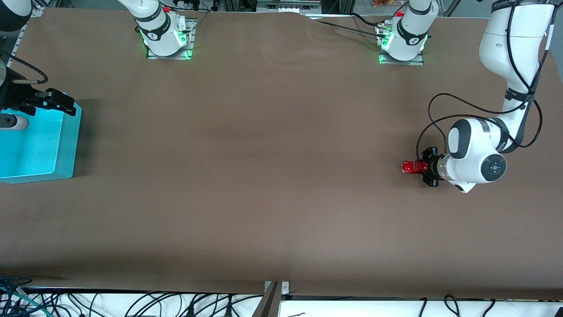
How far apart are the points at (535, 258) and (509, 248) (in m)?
0.09
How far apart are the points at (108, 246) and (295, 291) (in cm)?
66.6
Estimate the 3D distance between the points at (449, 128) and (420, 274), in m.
0.58
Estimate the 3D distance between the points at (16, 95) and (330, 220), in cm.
90.4
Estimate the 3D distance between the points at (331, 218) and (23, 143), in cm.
123.1
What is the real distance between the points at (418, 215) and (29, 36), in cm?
182.0
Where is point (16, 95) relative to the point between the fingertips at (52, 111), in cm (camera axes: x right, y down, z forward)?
3.8, -0.7, -13.5
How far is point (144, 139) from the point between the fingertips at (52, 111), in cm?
44.5
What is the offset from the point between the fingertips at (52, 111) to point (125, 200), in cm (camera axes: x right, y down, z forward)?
-2.5, 27.0, 36.6
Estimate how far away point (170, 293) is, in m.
0.95
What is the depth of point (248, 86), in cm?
120.7
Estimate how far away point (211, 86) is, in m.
1.21
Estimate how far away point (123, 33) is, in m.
1.29
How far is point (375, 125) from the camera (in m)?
1.15
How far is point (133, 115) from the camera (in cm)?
116.6
